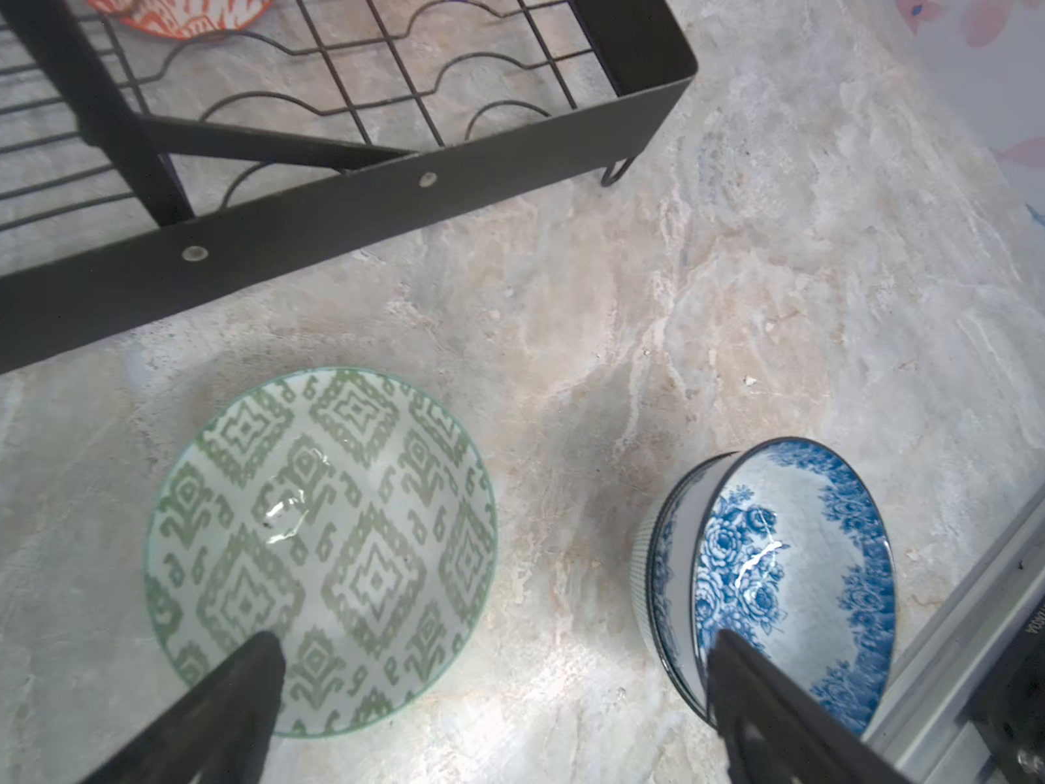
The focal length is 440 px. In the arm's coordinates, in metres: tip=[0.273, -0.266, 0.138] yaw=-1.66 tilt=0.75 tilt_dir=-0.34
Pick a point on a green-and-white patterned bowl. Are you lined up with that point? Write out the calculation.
Green-and-white patterned bowl: at (325, 524)
Going straight down, the gripper lands at: (449, 590)
Offset right in the picture ≈ -0.052 m
Offset up in the picture ≈ 0.024 m
Picture right, in the arm's axes = (cos(yaw), sin(yaw)) = (cos(-1.66), sin(-1.66)) = (-0.089, -0.996)
Picture up, in the arm's axes = (-sin(yaw), cos(yaw)) = (0.996, -0.089)
Move = offset right · picture right + offset up · picture up = -0.052 · (-0.089, -0.996) + 0.024 · (0.996, -0.089) = (0.029, 0.050) m
Goal = tip + move = (0.273, -0.266) + (0.029, 0.050) = (0.302, -0.216) m
Distance to move = √(0.029² + 0.050²) = 0.058 m
Lined up (within 0.02 m)? 0.058 ≥ 0.02, so no
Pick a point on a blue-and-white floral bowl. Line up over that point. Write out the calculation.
Blue-and-white floral bowl: at (761, 551)
Going straight down, the gripper lands at: (449, 590)
Offset right in the picture ≈ 0.156 m
Offset up in the picture ≈ 0.012 m
Picture right, in the arm's axes = (cos(yaw), sin(yaw)) = (cos(-1.66), sin(-1.66)) = (-0.089, -0.996)
Picture up, in the arm's axes = (-sin(yaw), cos(yaw)) = (0.996, -0.089)
Move = offset right · picture right + offset up · picture up = 0.156 · (-0.089, -0.996) + 0.012 · (0.996, -0.089) = (-0.002, -0.156) m
Goal = tip + move = (0.273, -0.266) + (-0.002, -0.156) = (0.271, -0.422) m
Distance to move = √((-0.002)² + (-0.156)²) = 0.156 m
Already lined up (within 0.02 m)? 0.156 ≥ 0.02, so no
